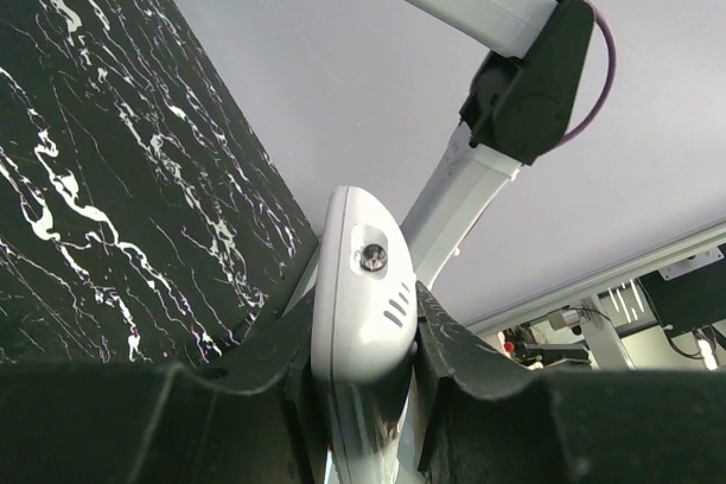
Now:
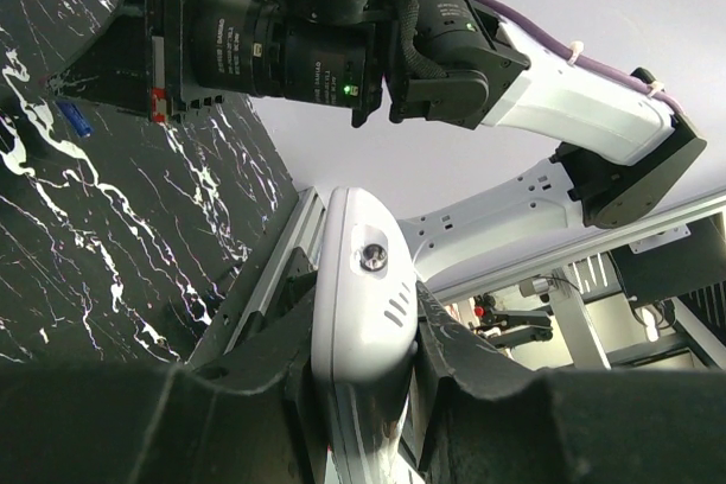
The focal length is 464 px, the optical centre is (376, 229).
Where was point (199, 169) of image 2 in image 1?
[216, 222]
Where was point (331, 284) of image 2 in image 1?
moved
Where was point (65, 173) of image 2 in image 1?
[88, 235]
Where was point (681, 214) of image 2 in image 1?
[710, 236]
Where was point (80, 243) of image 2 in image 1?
[99, 299]
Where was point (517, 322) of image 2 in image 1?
[554, 356]
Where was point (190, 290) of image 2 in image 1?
[205, 337]
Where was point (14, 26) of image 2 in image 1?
[47, 109]
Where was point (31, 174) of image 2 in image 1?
[56, 239]
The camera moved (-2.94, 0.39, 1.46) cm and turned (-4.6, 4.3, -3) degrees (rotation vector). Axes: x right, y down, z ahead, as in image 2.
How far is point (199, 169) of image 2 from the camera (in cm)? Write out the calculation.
Same point in image 1: (216, 222)
Lens distortion: small
Without the rotation = (216, 222) rotated by (4.6, -4.3, 3) degrees = (177, 174)
Shift in x = 177 - 199 = -22 px
Pixels from centre = 177 - 376 = -199 px
Depth = (focal length * move right - pixels from centre * move ahead) / shift = (464 * (-2.94) - (-199) * 1.46) / (-22) = (-1364.16 - (-290.54)) / (-22) = -1073.62 / (-22) = 48.8 cm
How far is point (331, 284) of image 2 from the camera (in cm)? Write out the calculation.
Same point in image 1: it moved, so can't triangulate
Depth by eye ~ 8.4 cm
